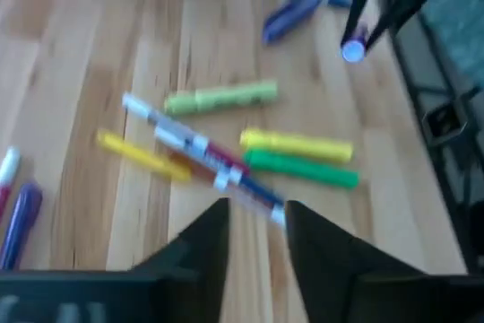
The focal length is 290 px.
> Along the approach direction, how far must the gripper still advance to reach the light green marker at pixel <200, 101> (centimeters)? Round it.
19 centimeters
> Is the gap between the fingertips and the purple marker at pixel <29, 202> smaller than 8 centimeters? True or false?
False
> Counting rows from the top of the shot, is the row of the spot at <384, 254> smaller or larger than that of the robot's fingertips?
Larger
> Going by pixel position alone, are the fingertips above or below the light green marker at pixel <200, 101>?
Below
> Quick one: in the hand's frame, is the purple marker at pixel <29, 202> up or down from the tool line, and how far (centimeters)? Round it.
Down 4 centimeters
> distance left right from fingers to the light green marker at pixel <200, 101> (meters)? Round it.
Left 0.05 meters
